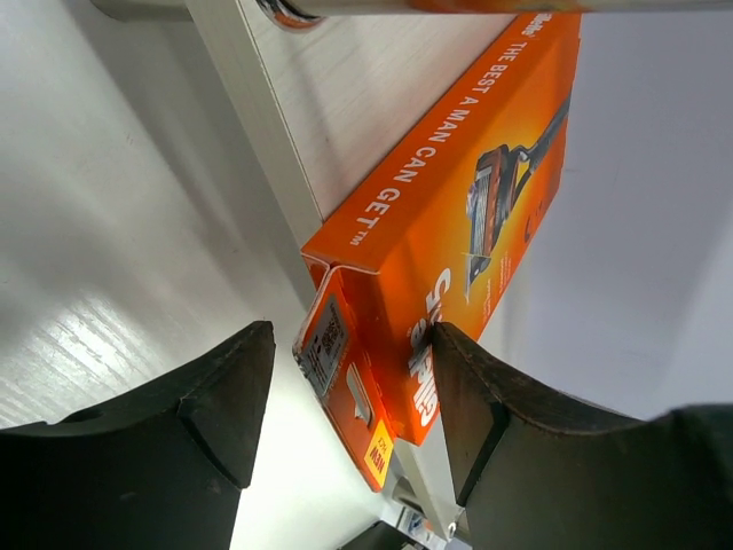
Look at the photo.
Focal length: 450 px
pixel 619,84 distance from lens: 33 cm
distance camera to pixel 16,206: 11 cm
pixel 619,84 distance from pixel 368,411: 33 cm
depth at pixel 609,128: 36 cm
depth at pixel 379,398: 15 cm
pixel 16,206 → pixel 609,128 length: 39 cm
